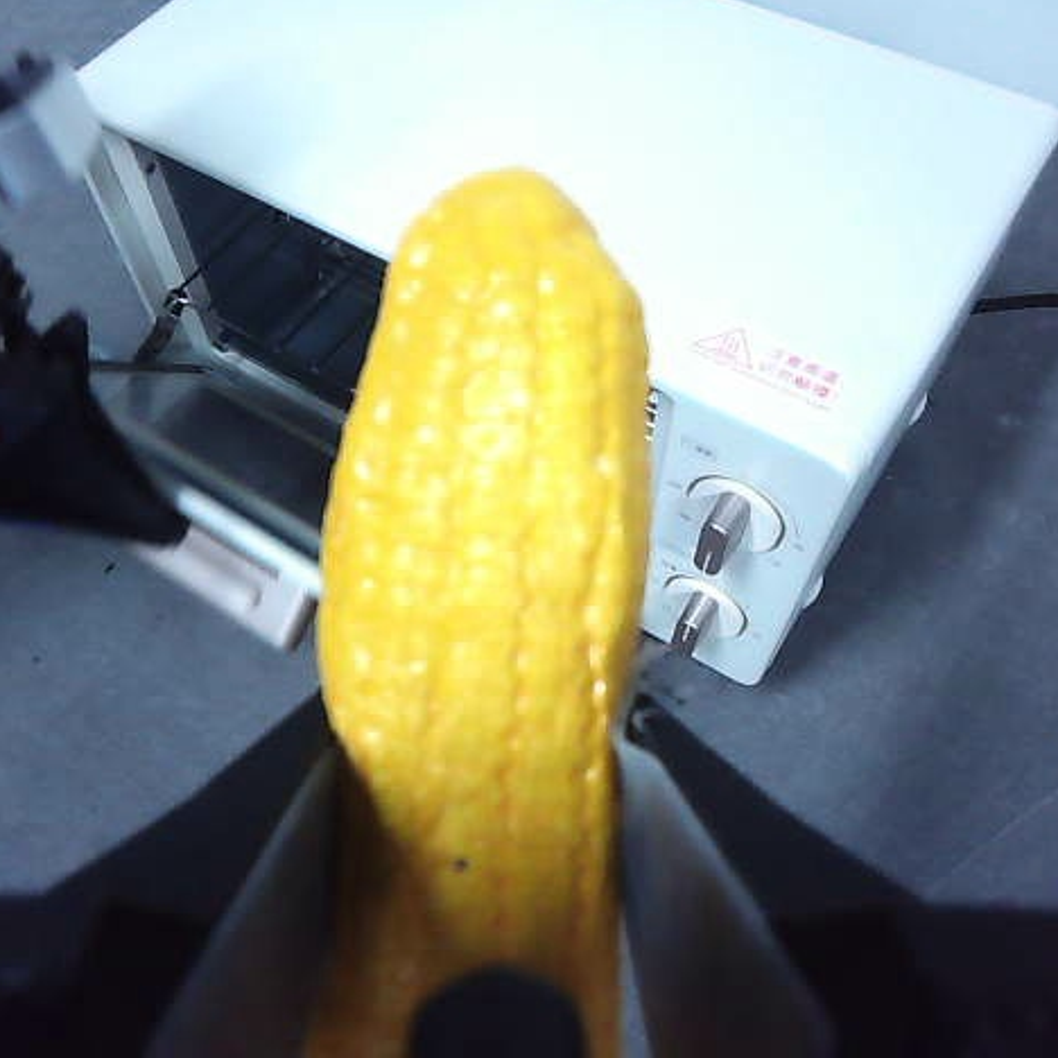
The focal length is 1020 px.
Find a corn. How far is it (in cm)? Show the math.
Location: (487, 559)
Endpoints: (321, 607), (637, 625)
Size in pixels = √((637 - 321)² + (625 - 607)²) = 317 px
True size ≈ 3.4 cm
Distance = focal length × true size / size in pixels = 1020 × 3.4 / 317 = 10.9 cm
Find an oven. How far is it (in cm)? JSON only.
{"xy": [645, 154], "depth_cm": 40.2}
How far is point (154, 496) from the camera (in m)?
0.41
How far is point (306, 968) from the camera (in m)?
0.10
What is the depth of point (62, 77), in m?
0.35
